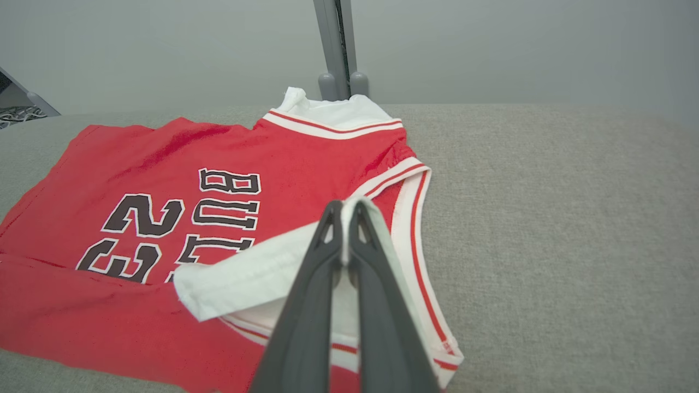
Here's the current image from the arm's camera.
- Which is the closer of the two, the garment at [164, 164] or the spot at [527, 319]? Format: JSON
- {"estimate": "spot at [527, 319]"}
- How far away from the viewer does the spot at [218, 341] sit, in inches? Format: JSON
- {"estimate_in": 6.8}
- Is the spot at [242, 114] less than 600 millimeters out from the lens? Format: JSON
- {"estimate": true}
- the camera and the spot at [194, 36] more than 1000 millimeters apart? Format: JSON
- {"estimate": false}
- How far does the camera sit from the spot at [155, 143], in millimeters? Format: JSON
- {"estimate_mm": 291}
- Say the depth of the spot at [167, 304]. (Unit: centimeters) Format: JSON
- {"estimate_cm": 18.8}
